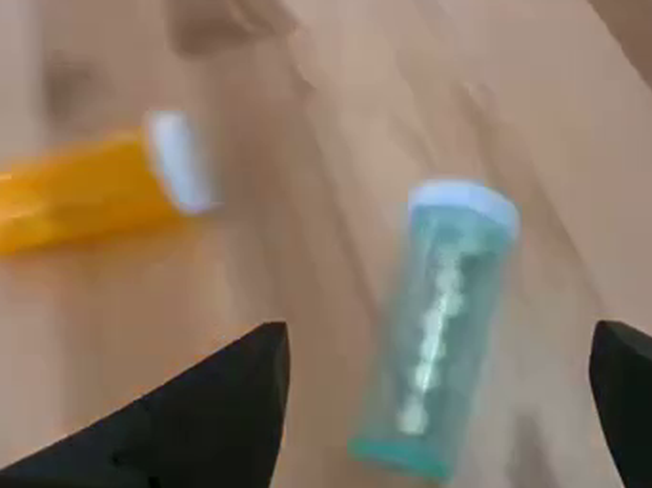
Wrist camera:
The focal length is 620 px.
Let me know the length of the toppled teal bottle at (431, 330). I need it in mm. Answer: Roughly 76 mm.
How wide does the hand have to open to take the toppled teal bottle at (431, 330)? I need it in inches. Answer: Roughly 1.0 in.
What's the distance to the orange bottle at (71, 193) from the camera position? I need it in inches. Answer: Roughly 6.0 in.
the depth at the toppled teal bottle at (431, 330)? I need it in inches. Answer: Roughly 6.0 in.
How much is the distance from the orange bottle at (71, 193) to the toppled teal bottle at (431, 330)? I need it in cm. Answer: Roughly 9.6 cm.
